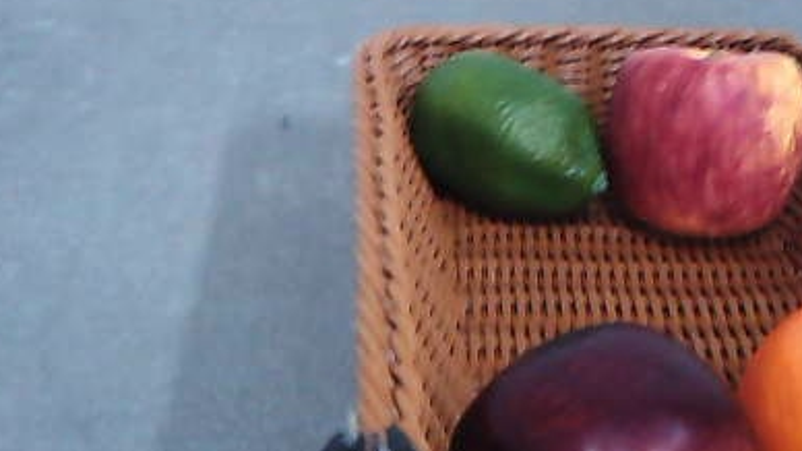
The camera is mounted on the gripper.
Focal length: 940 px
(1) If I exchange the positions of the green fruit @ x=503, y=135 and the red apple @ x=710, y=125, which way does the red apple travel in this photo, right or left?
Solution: Left.
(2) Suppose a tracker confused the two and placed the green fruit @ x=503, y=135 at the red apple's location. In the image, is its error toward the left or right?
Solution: Right.
